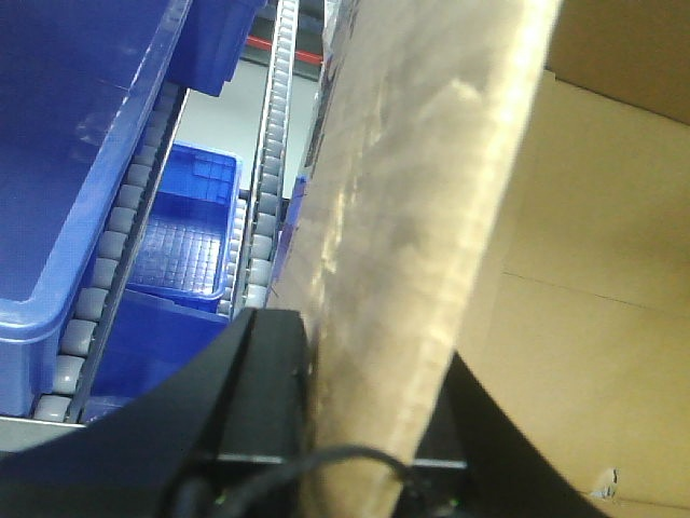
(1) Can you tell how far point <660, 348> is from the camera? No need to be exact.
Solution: 14 inches from the camera.
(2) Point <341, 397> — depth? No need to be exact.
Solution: 3 inches or so.
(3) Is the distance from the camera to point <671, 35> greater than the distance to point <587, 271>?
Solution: nope
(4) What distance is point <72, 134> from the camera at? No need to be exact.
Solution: Close to 23 inches.
